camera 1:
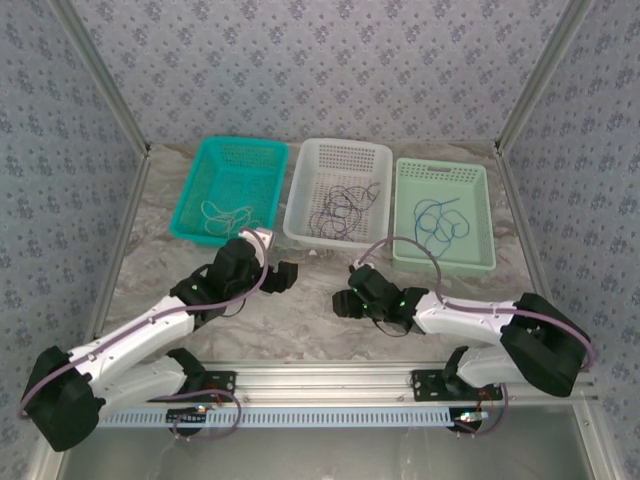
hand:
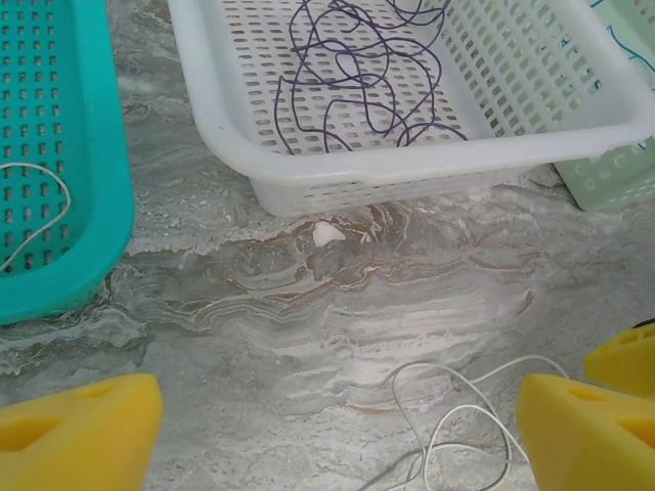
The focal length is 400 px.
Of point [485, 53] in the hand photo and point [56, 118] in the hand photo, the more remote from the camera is point [485, 53] in the hand photo.
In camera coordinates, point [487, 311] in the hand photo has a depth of 0.271 meters.
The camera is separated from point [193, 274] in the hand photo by 0.237 meters.
